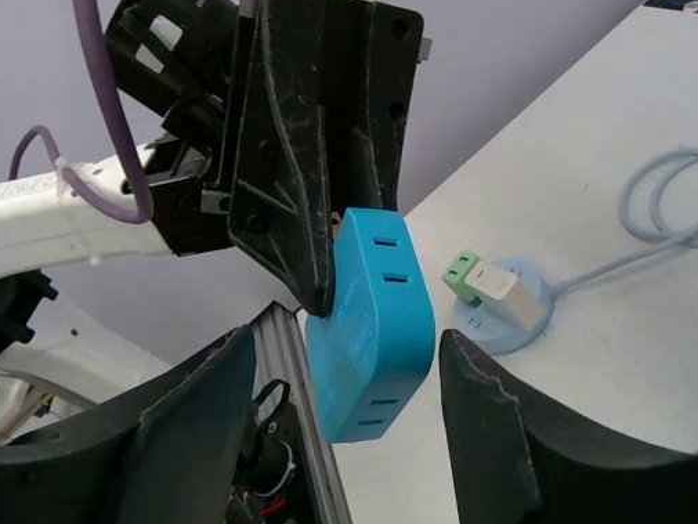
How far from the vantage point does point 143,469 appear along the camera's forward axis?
0.077m

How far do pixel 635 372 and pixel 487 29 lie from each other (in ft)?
1.733

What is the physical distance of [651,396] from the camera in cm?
41.4

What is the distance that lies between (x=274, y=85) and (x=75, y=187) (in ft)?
0.670

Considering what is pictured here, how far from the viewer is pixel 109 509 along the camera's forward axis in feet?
0.220

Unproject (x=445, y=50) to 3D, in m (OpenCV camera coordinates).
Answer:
(0.135, -0.295, 0.758)

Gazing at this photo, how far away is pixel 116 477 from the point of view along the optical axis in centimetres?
6.9

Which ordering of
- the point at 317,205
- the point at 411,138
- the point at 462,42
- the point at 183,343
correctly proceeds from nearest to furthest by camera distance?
the point at 317,205
the point at 462,42
the point at 411,138
the point at 183,343

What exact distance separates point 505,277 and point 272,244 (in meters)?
0.318

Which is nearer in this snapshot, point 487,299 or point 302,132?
point 302,132

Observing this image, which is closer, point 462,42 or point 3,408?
point 462,42

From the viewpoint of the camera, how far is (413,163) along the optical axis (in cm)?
83.2

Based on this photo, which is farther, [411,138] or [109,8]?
[411,138]

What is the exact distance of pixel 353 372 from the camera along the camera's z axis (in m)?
0.149

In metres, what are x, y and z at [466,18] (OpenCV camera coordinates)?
(0.161, -0.333, 0.743)

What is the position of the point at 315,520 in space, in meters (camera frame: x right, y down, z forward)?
(-0.035, 0.272, 0.560)

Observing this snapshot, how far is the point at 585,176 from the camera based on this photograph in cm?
61.2

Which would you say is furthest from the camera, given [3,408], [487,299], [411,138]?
[3,408]

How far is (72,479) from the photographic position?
5.9 centimetres

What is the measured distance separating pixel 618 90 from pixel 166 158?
1.880 ft

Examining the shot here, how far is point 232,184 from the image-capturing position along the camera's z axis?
0.218 m

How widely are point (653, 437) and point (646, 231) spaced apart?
0.664ft
